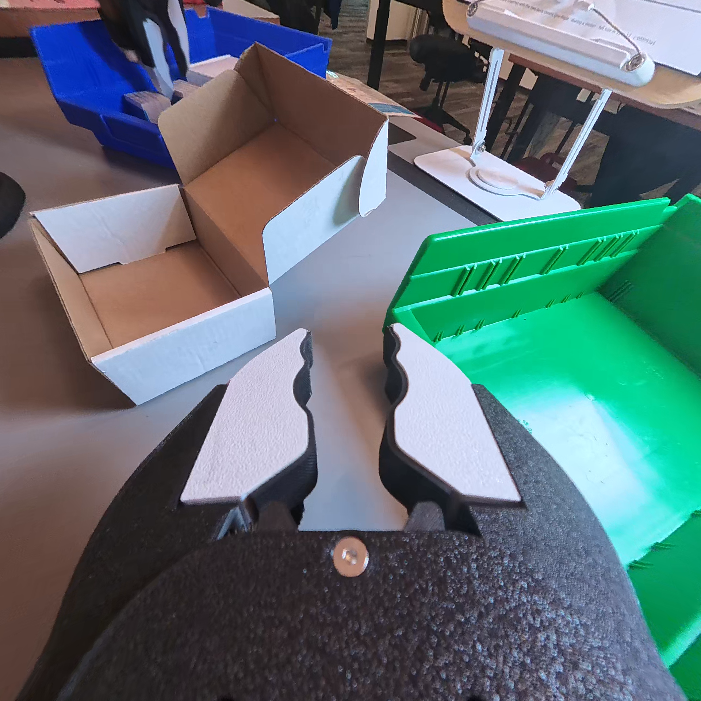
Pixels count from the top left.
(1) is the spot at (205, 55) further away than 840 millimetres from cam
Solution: nope
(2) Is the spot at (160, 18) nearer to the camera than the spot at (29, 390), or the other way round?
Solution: the spot at (29, 390)
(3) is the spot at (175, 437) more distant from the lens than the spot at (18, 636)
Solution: nope
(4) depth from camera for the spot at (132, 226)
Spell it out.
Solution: two hundred fifty-two millimetres
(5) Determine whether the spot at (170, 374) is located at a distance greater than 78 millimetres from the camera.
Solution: yep
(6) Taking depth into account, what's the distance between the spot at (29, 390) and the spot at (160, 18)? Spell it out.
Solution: four hundred sixty millimetres
